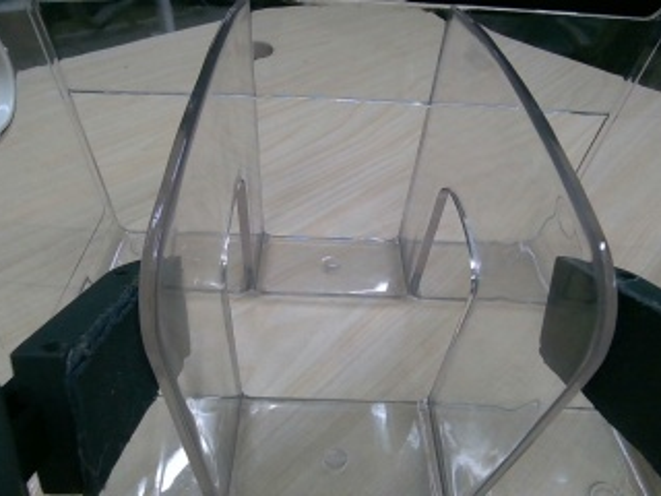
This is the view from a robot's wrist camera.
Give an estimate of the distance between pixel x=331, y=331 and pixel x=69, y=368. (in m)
Around 0.160 metres, point to point.

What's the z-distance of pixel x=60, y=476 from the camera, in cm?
It's about 6.1 centimetres away.

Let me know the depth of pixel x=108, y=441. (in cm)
Depth: 6.7 centimetres.

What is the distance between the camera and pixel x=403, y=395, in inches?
Estimated at 7.5 inches.

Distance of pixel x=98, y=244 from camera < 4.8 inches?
No

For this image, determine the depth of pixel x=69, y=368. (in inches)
2.3 inches from the camera.

